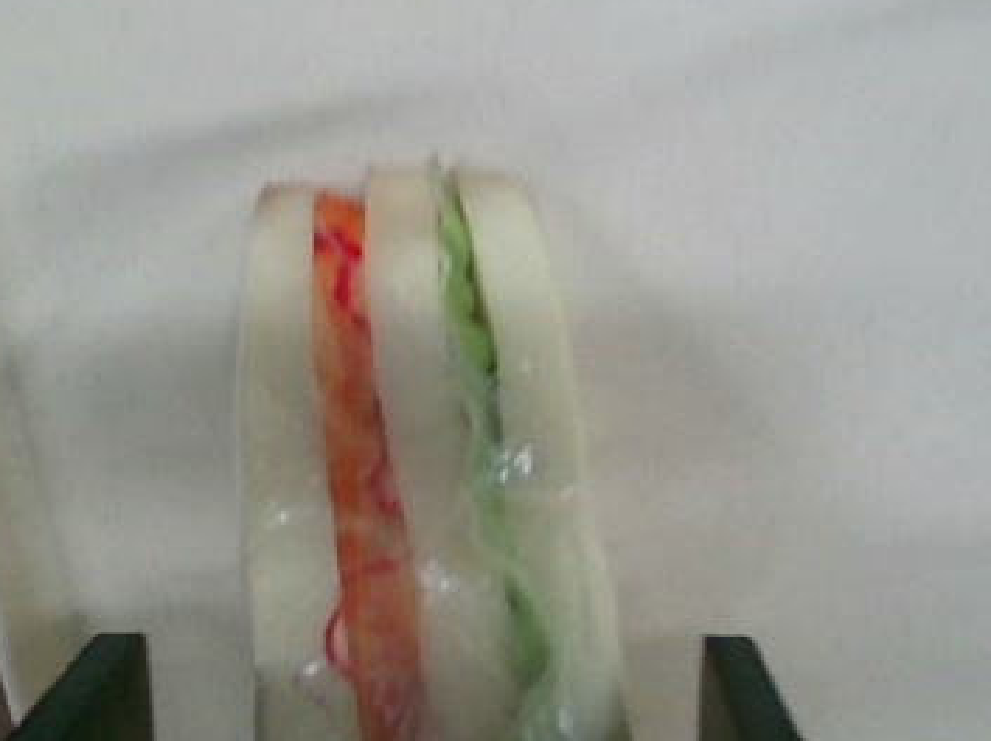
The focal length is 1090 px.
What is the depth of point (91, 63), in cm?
19.2
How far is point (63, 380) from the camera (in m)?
0.203
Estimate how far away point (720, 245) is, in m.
0.190
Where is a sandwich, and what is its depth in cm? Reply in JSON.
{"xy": [422, 554], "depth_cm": 15.2}
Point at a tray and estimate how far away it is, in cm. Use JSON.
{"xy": [955, 186], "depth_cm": 18.5}
